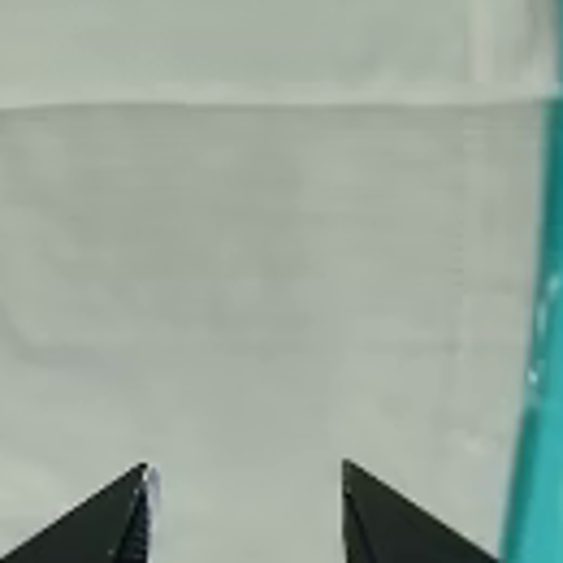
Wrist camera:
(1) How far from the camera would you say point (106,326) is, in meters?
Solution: 0.294 m
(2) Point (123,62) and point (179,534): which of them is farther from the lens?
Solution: Point (179,534)
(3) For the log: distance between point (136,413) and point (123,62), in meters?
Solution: 0.104 m
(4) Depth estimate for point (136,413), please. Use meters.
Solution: 0.300 m
